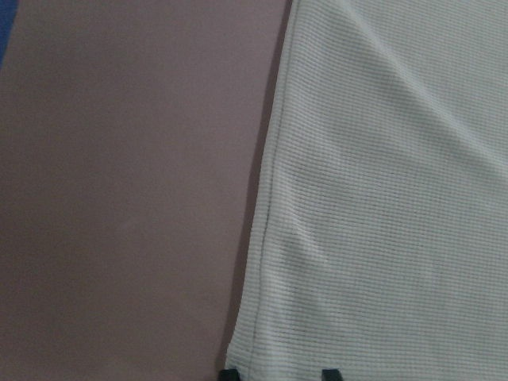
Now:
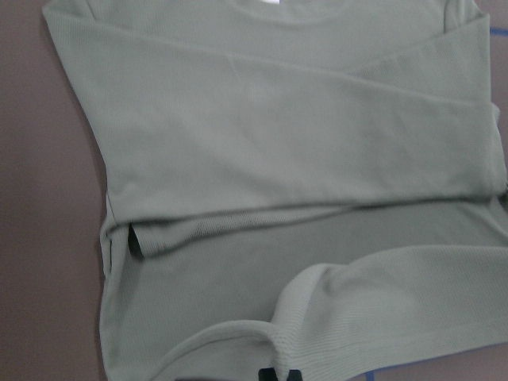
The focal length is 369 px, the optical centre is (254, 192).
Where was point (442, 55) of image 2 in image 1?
out of view
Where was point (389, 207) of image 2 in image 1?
out of view
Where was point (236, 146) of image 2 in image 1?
out of view
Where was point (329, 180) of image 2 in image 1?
out of view
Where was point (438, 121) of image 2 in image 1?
out of view
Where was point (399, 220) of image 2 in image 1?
out of view
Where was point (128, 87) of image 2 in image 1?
out of view
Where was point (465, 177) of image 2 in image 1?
out of view
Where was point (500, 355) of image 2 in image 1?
out of view
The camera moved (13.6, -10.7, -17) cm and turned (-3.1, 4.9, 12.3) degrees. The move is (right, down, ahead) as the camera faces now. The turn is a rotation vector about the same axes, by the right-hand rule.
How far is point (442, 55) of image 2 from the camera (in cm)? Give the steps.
Match in image 1: out of view, so can't triangulate
Estimated depth ≈ 48.3 cm
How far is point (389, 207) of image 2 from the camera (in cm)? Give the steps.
Match in image 1: out of view, so can't triangulate
Estimated depth ≈ 43.5 cm
